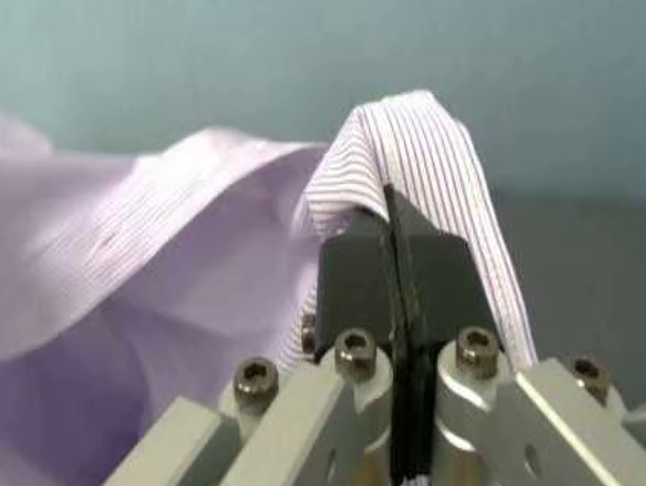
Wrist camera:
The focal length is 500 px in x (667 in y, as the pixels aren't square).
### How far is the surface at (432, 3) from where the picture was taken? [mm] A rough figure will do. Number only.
493

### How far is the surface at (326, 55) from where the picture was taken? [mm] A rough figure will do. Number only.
576

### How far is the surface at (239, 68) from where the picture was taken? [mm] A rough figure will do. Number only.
631

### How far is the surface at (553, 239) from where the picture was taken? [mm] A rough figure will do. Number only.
511

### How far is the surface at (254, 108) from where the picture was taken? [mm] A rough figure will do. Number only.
652

